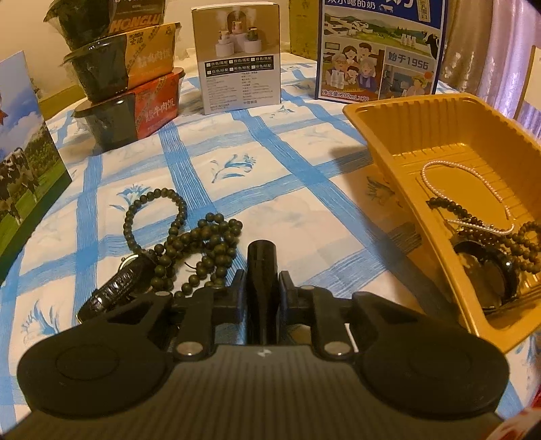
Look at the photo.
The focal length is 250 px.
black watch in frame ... yes
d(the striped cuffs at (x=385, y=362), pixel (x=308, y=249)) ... no striped cuffs visible
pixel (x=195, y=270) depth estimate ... 171mm
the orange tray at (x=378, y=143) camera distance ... 194mm
